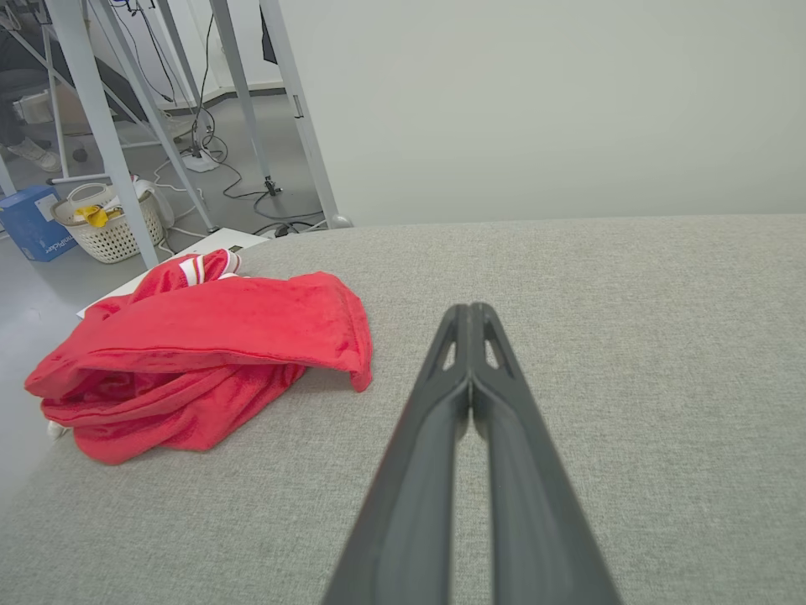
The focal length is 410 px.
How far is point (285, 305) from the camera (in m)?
0.266
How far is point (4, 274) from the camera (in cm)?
111.8
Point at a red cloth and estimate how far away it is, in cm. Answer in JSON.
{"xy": [180, 355], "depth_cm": 22.0}
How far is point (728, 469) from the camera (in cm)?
20.0
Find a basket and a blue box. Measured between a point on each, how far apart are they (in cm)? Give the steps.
Basket: at (109, 244), depth: about 105.1 cm
Blue box: at (42, 238), depth: about 110.5 cm
Gap in the image plane: about 25.4 cm
Depth gap = 110.5 - 105.1 = 5.4 cm
Distance = sqrt(gap in the image plane^2 + depth gap^2) = sqrt(25.4^2 + 5.4^2) = 26.0 cm
